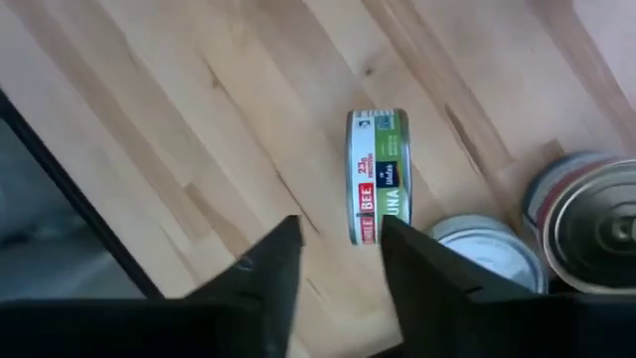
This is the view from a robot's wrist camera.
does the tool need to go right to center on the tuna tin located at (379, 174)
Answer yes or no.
yes
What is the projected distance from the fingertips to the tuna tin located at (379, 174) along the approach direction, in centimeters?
Approx. 6.4 cm.
